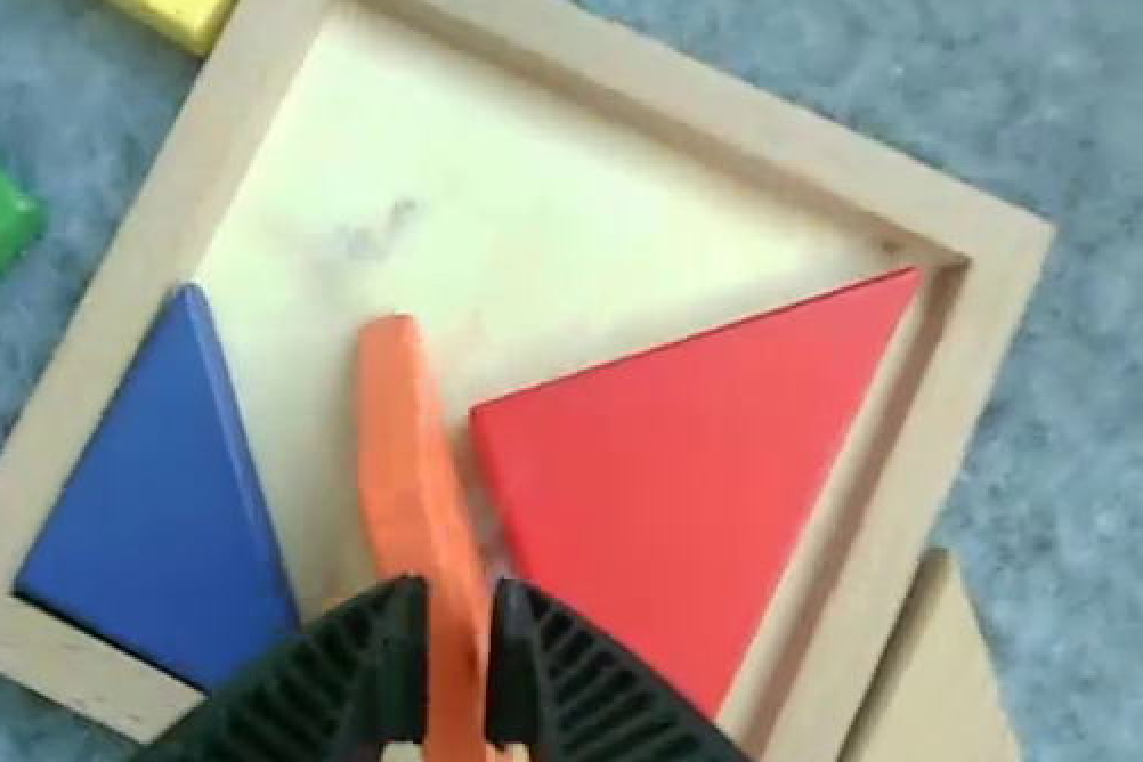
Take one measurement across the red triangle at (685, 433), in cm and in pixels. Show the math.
Real size ≈ 3.9 cm
Edges: (564, 376), (820, 496)
Apparent size = √((820 − 564)² + (496 − 376)²) = 283 px
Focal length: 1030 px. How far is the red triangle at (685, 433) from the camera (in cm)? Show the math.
Distance = focal length × real size ÷ apparent size = 1030 × 3.9 ÷ 283 = 14.2 cm
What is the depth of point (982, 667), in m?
0.141
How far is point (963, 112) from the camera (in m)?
0.159
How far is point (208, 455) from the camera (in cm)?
13.9
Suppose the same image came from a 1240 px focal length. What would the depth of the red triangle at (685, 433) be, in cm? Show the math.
Distance = focal length × real size ÷ apparent size = 1240 × 3.9 ÷ 283 = 17.1 cm
